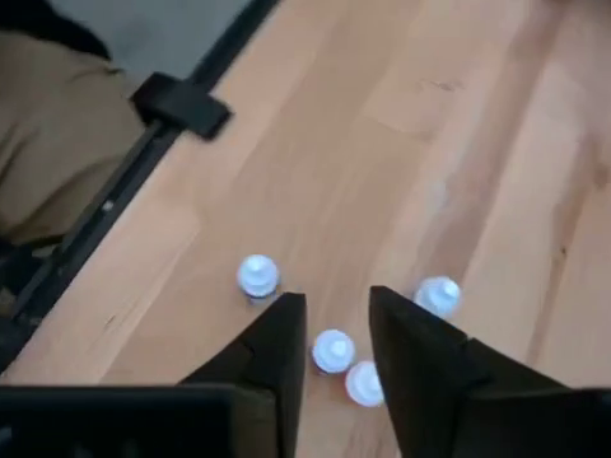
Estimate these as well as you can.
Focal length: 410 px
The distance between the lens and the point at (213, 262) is 22.2 cm.
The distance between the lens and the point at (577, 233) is 23.4 cm.
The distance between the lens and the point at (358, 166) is 24.6 cm.
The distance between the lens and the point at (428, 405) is 7.0 cm.
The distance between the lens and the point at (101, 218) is 23.0 cm.
